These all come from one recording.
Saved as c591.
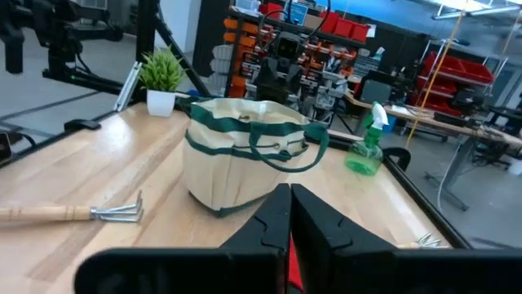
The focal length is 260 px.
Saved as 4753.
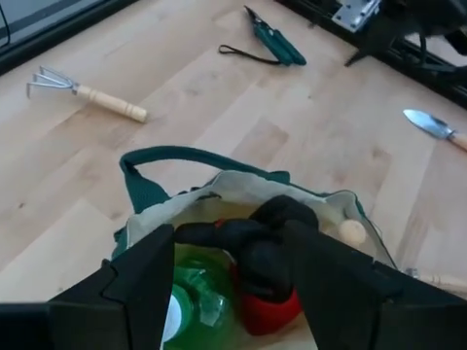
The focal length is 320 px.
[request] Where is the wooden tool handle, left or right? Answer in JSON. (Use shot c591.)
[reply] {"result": "left"}
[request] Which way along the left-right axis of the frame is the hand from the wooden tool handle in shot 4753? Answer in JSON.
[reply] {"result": "right"}
